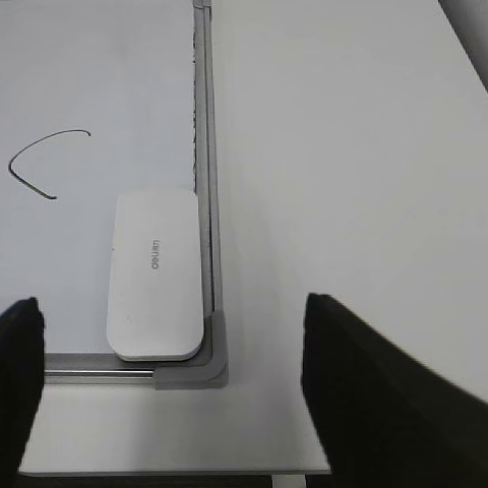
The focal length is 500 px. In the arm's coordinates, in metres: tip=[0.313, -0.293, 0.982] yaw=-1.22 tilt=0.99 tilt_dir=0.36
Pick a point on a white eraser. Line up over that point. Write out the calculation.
White eraser: pixel (155, 276)
Where the gripper would land: (170, 458)
Offset right in the image: about -0.010 m
Offset up in the image: about 0.108 m
Image right, in the arm's axes = (cos(yaw), sin(yaw)) = (cos(-1.22), sin(-1.22)) = (0.344, -0.939)
Image up, in the arm's axes = (-sin(yaw), cos(yaw)) = (0.939, 0.344)
Move = offset right * image right + offset up * image up = -0.010 * (0.344, -0.939) + 0.108 * (0.939, 0.344) = (0.098, 0.047) m
Goal = tip + move = (0.313, -0.293) + (0.098, 0.047) = (0.411, -0.246) m
Distance to move = sqrt(0.098^2 + 0.047^2) = 0.109 m
Already lined up (within 0.02 m)? 0.109 >= 0.02, so no
